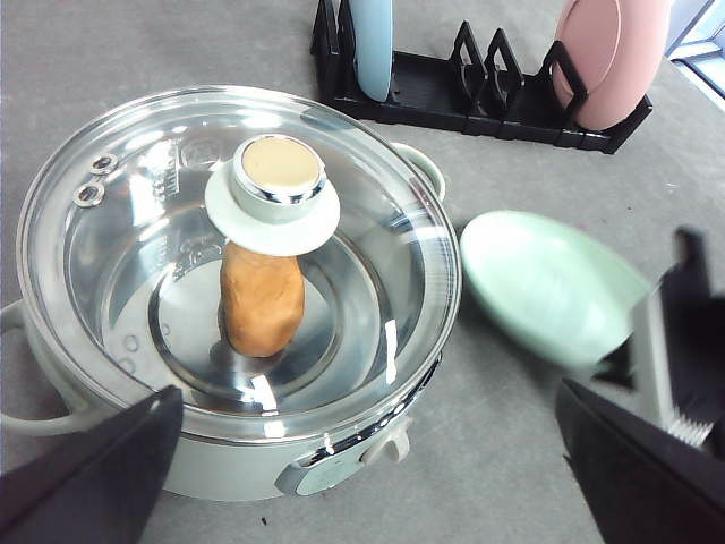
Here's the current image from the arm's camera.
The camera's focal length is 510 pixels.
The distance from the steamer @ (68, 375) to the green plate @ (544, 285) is 41.8 centimetres.
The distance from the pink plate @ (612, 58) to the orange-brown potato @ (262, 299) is 47.9 centimetres.
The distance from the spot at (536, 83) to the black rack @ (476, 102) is 14.4 centimetres.
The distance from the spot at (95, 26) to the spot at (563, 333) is 58.9 centimetres.
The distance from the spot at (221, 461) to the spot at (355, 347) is 15.2 centimetres.
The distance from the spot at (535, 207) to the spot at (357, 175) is 29.2 centimetres.
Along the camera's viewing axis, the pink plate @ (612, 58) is 56.4 centimetres out.
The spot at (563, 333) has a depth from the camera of 48.6 centimetres.
